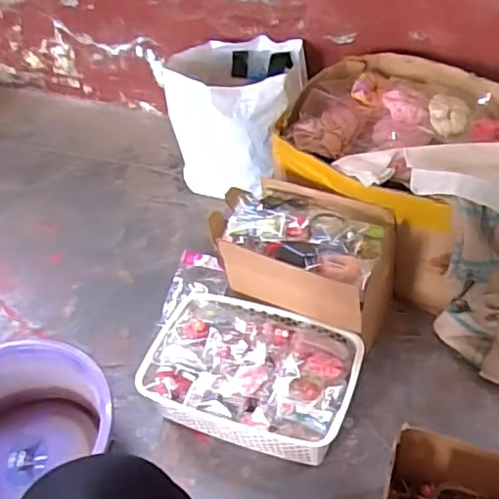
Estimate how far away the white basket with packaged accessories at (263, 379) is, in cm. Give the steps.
Edges: (150, 344), (348, 409)
True size ≈ 31.0 cm
Apparent size = √((348 − 150)² + (409 − 344)²) = 208 px
Focal length ≈ 590 px
Distance = focal length × true size / apparent size = 590 × 31.0 / 208 = 87.9 cm
